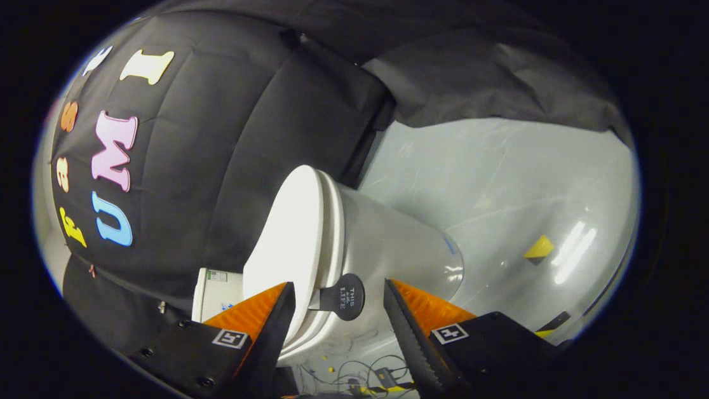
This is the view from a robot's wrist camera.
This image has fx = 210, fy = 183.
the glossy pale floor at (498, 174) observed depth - 21.4 in
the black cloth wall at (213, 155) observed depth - 26.5 in
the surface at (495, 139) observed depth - 22.8 in
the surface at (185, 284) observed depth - 31.9 in
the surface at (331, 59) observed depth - 28.2 in
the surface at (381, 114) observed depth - 40.9 in
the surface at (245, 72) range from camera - 22.3 in
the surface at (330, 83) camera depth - 30.8 in
